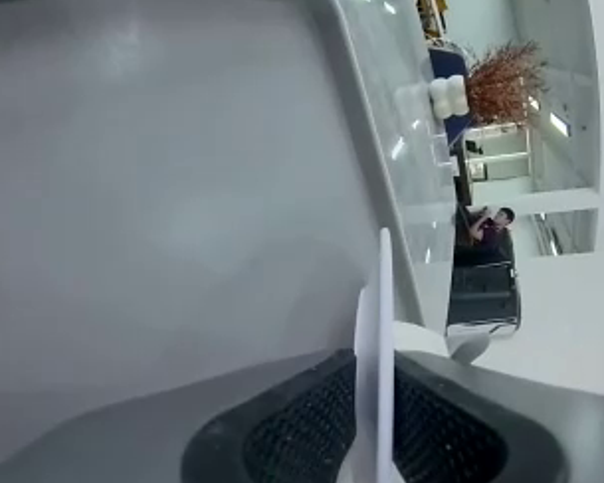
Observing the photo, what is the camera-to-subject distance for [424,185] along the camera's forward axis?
1.315 feet

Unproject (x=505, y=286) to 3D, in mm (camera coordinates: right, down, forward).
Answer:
(1926, 484, 2463)

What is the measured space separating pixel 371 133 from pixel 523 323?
3179 mm

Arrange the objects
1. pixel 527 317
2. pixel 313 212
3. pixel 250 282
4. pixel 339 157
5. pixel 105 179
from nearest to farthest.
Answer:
1. pixel 105 179
2. pixel 250 282
3. pixel 313 212
4. pixel 339 157
5. pixel 527 317

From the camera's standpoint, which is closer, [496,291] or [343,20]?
[343,20]

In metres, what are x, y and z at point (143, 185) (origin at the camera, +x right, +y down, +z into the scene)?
(-0.044, -0.015, 0.080)

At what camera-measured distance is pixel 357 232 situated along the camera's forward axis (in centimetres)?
18.3

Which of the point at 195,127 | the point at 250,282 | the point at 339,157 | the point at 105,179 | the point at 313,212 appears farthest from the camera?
the point at 339,157

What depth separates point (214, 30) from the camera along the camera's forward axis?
93 mm

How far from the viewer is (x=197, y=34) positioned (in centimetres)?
8.8

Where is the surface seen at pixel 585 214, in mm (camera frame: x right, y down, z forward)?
(3706, -249, 2873)

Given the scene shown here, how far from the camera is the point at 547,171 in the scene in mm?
3724

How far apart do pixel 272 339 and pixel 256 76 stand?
0.107m

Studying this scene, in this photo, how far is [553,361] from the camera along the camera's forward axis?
80.81 inches

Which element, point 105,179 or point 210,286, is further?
point 210,286

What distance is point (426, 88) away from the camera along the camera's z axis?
50.9 centimetres

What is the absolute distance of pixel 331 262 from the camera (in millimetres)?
159

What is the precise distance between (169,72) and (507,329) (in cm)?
321.4

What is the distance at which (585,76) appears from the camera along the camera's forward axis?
217.3cm

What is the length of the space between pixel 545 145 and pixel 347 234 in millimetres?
5421

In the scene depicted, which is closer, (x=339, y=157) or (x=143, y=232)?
(x=143, y=232)

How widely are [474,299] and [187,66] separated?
9.993 ft

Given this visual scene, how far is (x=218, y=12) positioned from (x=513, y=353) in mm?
3175
